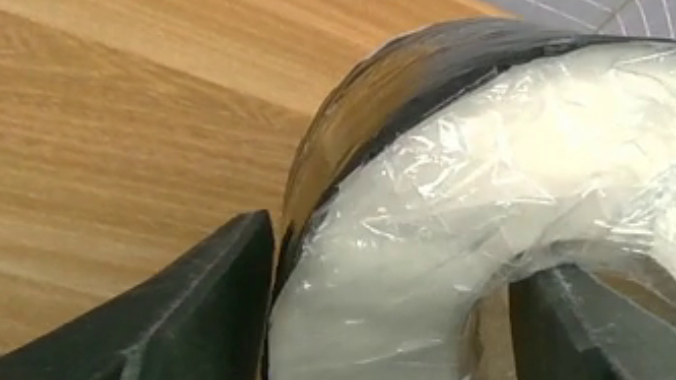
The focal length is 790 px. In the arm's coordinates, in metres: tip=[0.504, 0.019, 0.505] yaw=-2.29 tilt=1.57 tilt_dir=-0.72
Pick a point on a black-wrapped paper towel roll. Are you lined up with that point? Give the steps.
Black-wrapped paper towel roll: at (488, 151)
Going straight down, the gripper lands at: (246, 376)
Gap right in the picture ~ -0.010 m (measured parallel to the ground, though from here the point appears right of the landing spot)
Gap up in the picture ~ -0.018 m (measured parallel to the ground, though from here the point appears above the landing spot)
Picture right, in the arm's axes = (cos(yaw), sin(yaw)) = (cos(-2.29), sin(-2.29)) = (-0.659, -0.752)
Picture up, in the arm's axes = (-sin(yaw), cos(yaw)) = (0.752, -0.659)
Move = gap right * picture right + gap up * picture up = -0.010 * (-0.659, -0.752) + (-0.018) * (0.752, -0.659) = (-0.007, 0.019) m
Goal = tip + move = (0.504, 0.019) + (-0.007, 0.019) = (0.497, 0.038) m
Length of the move = sqrt((-0.007)**2 + 0.019**2) = 0.02025 m
Lined up (within 0.02 m)? 0.02025 >= 0.02, so no
